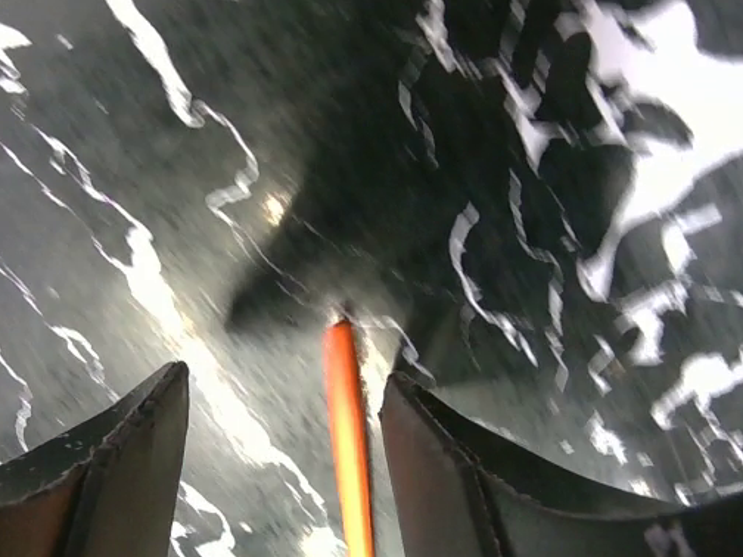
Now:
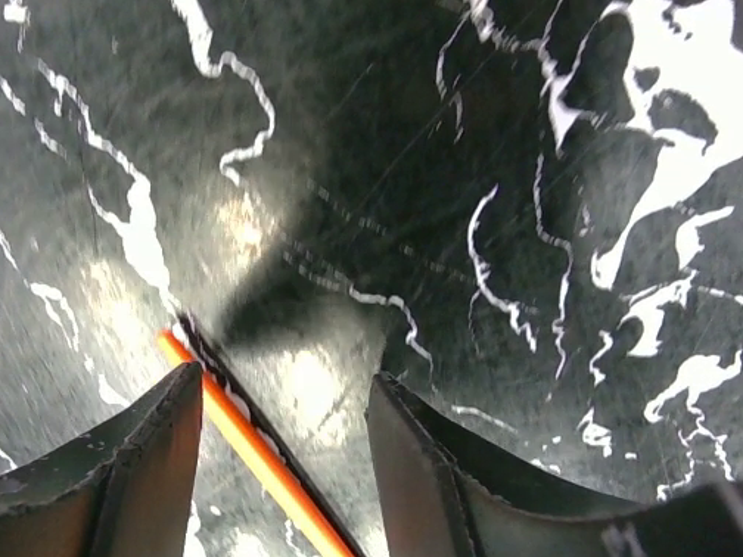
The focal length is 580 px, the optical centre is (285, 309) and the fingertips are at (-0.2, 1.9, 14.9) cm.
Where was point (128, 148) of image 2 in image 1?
[126, 198]
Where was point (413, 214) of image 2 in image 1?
[397, 240]
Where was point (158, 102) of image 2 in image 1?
[147, 155]
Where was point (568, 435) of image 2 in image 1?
[578, 442]
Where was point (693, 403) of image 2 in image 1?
[706, 408]
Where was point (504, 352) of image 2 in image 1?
[504, 366]
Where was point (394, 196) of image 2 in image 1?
[377, 225]
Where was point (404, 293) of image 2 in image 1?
[398, 315]
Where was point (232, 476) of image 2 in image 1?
[257, 495]
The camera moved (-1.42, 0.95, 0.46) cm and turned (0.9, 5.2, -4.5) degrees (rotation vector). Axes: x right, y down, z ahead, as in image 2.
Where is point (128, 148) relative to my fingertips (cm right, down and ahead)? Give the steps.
Same point in image 1: (126, 198)
Lens distortion: small
Without the rotation = (126, 198) rotated by (-0.9, -5.2, 4.5) degrees = (78, 190)
Disparity in x = 78 - 128 = -50 px
Pixels from centre = 78 - 285 = -207 px
Depth = (focal length * move right - pixels from centre * move ahead) / disparity = (580 * (-1.42) - (-207) * 0.46) / (-50) = (-823.6 - (-95.22)) / (-50) = -728.38 / (-50) = 14.6 cm
Right of the camera = (x - centre x) * depth / focal length = (128 - 285) * 14.6 / 580 = -4.0 cm
Down from the camera = (y - centre y) * depth / focal length = (148 - 309) * 14.6 / 580 = -4.1 cm
Offset = (right, down, depth) - fingertips = (-4.0, -4.1, 14.6) - (-0.2, 1.9, 14.9) = (-3.8, -6.0, -0.3) cm
Would the fingertips close on that exact spot? no
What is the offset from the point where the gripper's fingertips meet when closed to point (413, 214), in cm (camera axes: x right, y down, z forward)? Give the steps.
Same point in image 1: (397, 240)
Lens distortion: small
Without the rotation = (397, 240) rotated by (-0.9, -5.2, 4.5) degrees = (348, 257)
Disparity in x = 348 - 413 = -65 px
Pixels from centre = 348 - 285 = 63 px
Depth = (focal length * move right - pixels from centre * move ahead) / disparity = (580 * (-1.42) - 63 * 0.46) / (-65) = (-823.6 - 28.98) / (-65) = -852.58 / (-65) = 13.1 cm
Right of the camera = (x - centre x) * depth / focal length = (413 - 285) * 13.1 / 580 = 2.9 cm
Down from the camera = (y - centre y) * depth / focal length = (214 - 309) * 13.1 / 580 = -2.1 cm
Offset = (right, down, depth) - fingertips = (2.9, -2.1, 13.1) - (-0.2, 1.9, 14.9) = (3.1, -4.0, -1.8) cm
Would the fingertips close on that exact spot? no
